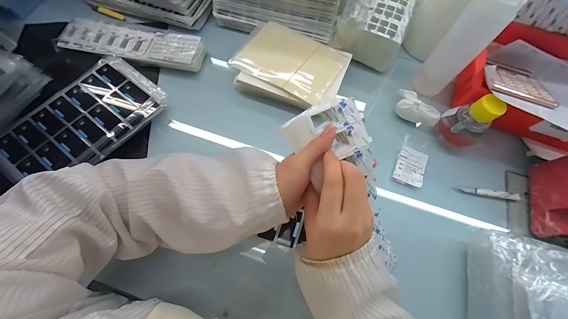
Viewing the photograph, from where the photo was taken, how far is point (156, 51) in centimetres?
48.1

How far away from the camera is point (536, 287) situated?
0.961ft

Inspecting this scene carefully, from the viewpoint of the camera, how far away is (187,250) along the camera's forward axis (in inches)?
11.49

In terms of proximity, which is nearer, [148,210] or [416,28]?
[148,210]

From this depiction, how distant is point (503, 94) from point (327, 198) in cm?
38.6

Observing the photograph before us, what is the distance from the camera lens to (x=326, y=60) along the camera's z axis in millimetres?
504

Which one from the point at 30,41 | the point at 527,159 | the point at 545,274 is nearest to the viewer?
the point at 545,274

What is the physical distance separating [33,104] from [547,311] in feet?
2.659

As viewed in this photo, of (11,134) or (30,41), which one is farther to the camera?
(30,41)

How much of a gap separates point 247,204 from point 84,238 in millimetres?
172

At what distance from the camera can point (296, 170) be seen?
0.791 feet

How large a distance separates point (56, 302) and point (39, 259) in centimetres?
4.4

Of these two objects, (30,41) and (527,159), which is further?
(30,41)

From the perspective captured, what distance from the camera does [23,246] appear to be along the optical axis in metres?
0.205

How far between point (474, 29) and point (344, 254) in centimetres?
39.6

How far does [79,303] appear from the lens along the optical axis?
0.253m

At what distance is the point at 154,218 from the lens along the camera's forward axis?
0.875 feet

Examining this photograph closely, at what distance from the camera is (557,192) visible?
0.384 meters

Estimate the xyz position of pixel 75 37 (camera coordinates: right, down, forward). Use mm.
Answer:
(-433, -253, 499)

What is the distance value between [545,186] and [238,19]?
2.160 feet

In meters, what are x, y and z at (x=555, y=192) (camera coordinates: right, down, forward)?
(0.437, 0.052, 0.386)

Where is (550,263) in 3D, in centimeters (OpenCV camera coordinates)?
(34.3, 13.4, 31.0)

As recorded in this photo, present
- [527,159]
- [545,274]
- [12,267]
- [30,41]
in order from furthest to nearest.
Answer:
[30,41]
[527,159]
[545,274]
[12,267]
